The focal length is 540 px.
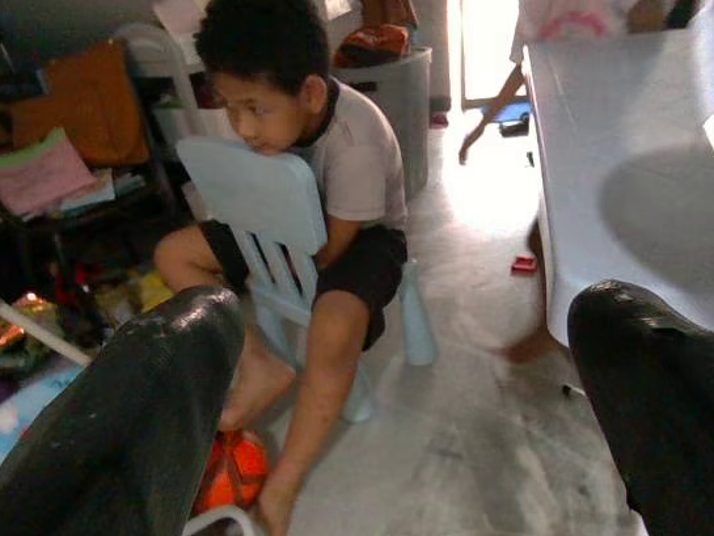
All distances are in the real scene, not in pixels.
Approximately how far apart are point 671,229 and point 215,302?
1.013 feet

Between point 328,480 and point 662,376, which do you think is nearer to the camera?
point 662,376

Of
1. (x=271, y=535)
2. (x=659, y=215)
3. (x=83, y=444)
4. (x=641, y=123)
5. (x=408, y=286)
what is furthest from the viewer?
(x=408, y=286)

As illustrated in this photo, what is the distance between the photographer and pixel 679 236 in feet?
1.010

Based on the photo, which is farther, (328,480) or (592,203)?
(328,480)

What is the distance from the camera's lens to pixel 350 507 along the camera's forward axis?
958 mm

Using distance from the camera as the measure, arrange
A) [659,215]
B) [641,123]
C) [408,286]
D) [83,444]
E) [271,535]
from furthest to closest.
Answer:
[408,286]
[271,535]
[641,123]
[659,215]
[83,444]

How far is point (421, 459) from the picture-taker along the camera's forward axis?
102.7cm

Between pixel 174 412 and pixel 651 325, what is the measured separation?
70 mm

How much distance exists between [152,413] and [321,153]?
0.801m

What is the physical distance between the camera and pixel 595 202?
35.8cm

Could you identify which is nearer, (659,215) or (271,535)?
(659,215)

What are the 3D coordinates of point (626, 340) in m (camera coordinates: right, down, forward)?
(0.042, 0.011, 0.081)

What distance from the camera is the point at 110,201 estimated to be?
4.482 ft

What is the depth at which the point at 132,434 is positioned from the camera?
0.062 meters

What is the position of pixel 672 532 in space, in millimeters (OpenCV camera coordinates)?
(43, 36, 70)

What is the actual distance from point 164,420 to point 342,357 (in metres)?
0.800

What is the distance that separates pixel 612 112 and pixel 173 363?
56.3 cm

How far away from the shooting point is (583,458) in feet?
3.210

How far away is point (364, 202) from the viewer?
83.2cm

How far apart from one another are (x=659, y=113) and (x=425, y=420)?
778 millimetres

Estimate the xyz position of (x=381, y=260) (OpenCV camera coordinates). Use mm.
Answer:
(45, -13, 946)

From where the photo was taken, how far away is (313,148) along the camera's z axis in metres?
0.845
